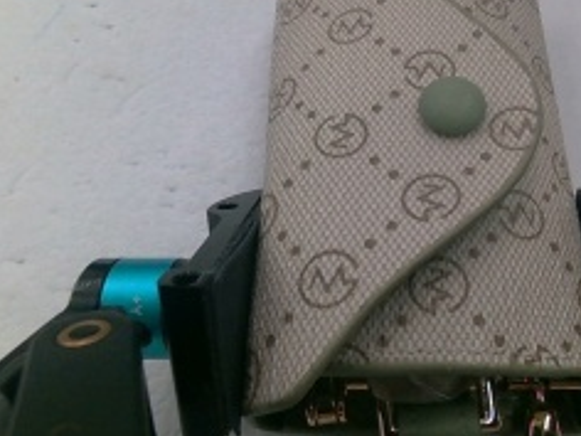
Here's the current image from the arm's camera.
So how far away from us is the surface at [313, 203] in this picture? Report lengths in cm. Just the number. 7.9
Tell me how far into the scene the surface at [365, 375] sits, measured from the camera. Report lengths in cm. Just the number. 7.1
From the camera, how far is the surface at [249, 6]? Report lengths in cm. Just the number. 15.2
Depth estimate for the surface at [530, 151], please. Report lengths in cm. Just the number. 7.1
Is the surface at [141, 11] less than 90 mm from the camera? no
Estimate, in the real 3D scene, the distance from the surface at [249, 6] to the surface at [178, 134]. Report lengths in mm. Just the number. 46
